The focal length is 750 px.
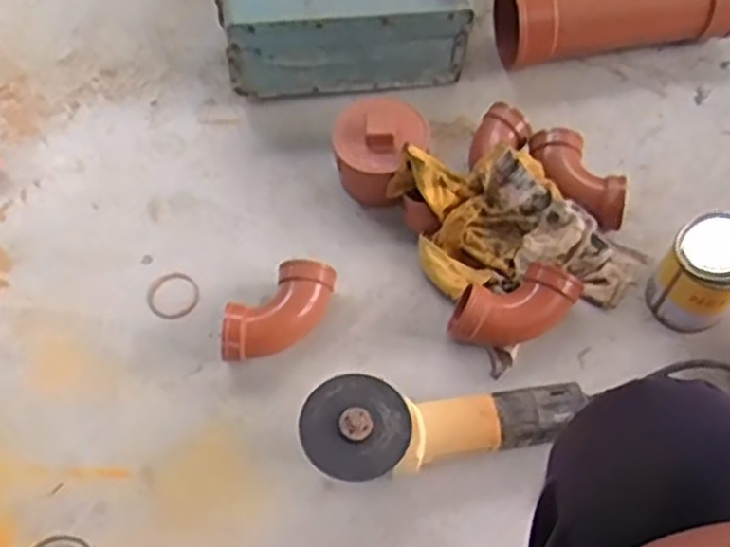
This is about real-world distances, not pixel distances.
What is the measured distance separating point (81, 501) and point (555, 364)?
1.655 ft

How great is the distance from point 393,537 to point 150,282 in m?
0.40

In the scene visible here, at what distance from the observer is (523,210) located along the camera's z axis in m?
0.83

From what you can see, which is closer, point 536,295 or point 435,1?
point 536,295

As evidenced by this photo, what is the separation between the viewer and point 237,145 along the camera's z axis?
37.67 inches

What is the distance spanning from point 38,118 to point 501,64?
0.62m

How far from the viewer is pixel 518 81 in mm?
977

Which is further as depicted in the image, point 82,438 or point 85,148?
point 85,148

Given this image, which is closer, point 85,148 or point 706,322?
point 706,322

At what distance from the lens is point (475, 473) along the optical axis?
0.72 meters

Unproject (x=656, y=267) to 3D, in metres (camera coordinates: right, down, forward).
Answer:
(0.319, -0.005, 0.818)

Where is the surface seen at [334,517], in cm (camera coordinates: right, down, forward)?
(-3.0, 23.7, 71.5)

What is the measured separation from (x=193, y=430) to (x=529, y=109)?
0.58 m

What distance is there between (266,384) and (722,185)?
579mm

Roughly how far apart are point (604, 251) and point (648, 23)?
320 millimetres

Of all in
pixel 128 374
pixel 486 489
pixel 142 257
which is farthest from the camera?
pixel 142 257

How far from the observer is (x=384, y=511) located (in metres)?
0.71

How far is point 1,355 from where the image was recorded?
2.664 feet

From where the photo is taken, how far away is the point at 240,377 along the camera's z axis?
2.599ft

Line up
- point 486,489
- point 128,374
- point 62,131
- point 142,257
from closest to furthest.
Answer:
point 486,489 → point 128,374 → point 142,257 → point 62,131

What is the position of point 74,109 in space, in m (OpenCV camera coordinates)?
(-0.384, -0.215, 0.993)

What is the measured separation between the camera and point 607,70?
38.28 inches

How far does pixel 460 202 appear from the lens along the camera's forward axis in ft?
2.78
